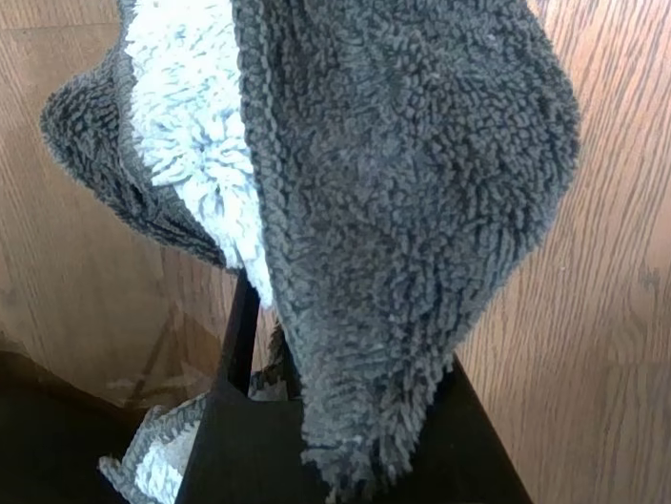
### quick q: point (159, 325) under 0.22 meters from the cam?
nope

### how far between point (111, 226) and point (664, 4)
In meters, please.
0.425

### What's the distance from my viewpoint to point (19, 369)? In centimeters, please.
52.2

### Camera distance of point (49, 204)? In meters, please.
0.454

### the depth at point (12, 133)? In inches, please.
16.8

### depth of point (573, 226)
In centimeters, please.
50.1

